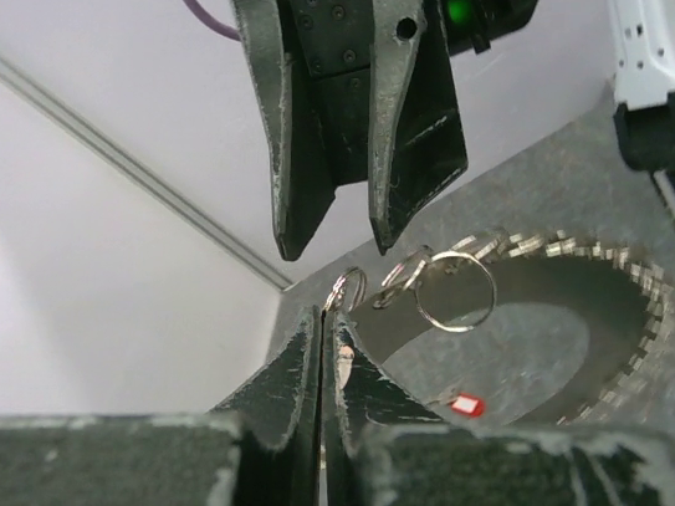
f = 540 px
camera range to the point at x=271, y=316: 113 cm
closer one (the point at x=458, y=20, the point at x=504, y=73): The point at x=458, y=20
the point at x=252, y=303 camera range: 110 cm
the point at x=208, y=399 z distance from camera: 92 cm
estimated depth of the point at x=313, y=82: 24 cm
